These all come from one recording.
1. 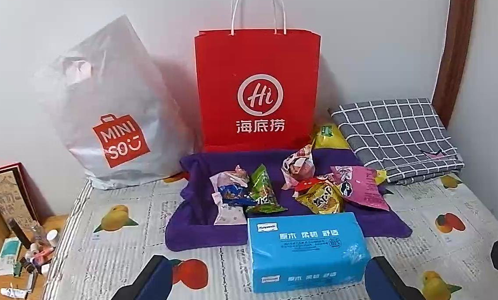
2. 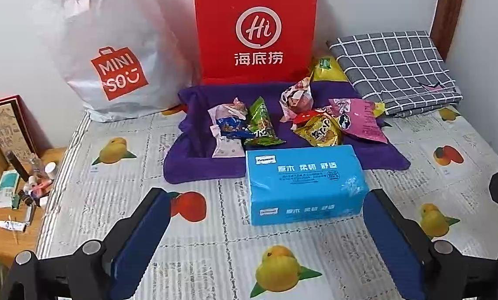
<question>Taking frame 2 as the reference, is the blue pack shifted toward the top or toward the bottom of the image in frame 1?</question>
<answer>toward the bottom</answer>
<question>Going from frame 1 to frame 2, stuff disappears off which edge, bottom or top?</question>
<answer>top</answer>
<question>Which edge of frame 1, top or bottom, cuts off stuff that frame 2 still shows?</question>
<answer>bottom</answer>
